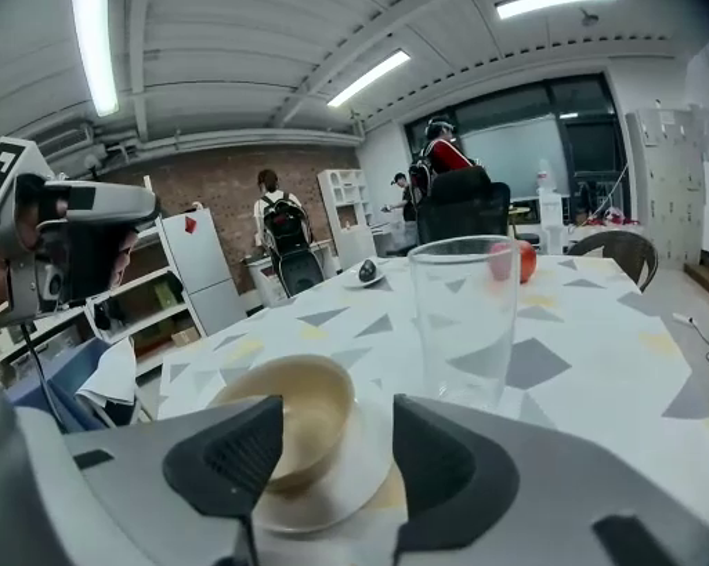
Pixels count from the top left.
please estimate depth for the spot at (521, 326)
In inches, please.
9 inches or so.
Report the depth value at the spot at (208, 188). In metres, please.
2.38 metres, roughly.
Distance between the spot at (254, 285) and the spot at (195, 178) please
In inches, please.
That's roughly 69 inches.
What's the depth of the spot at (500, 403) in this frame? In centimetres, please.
About 14 centimetres from the camera.
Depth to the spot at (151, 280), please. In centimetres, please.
Close to 181 centimetres.
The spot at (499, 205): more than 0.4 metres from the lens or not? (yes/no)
yes
